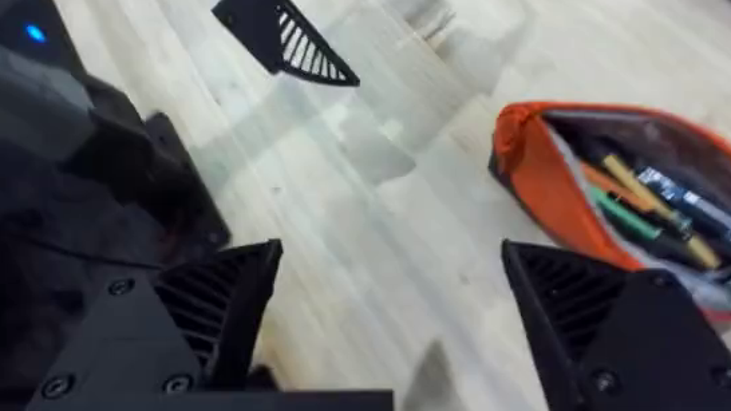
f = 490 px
Can you measure the bag at <636, 202> to the spot at <720, 72>?
6.5 in.
What distance is the spot at <536, 228> from the camera at?
16.8 in.
the spot at <316, 7> or the spot at <675, 172> nearer to camera
The spot at <675, 172>.
Length of the straight line joining the spot at <51, 36> and the spot at <621, 194>?
29.9 in.
Depth difference? the spot at <51, 36> vs. the spot at <537, 23>.
8.7 in.
Report the point-to-point distance between the spot at <675, 172> and the spot at <536, 228>.
4.6 in.
How far back from the lens is the spot at <720, 72>?
16.4 in.
Less than 20 in between the lens and the bag at <636, 202>? Yes or no?
Yes.
